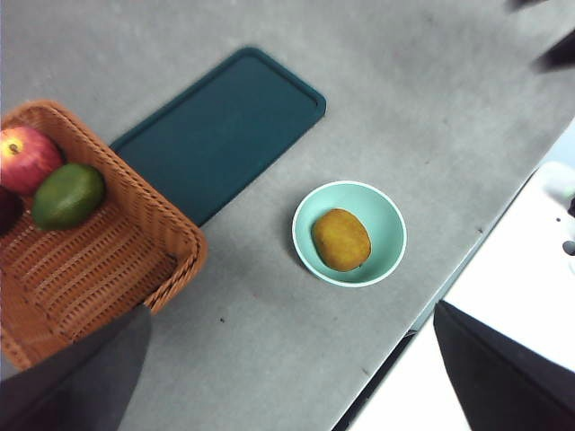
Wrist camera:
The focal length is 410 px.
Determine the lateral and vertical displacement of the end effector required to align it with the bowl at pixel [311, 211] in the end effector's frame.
Right by 0.7 inches, down by 3.5 inches.
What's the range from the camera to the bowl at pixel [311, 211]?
Around 18.5 inches.
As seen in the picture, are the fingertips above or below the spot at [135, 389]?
Above.
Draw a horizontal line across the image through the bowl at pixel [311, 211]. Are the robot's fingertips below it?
Yes.
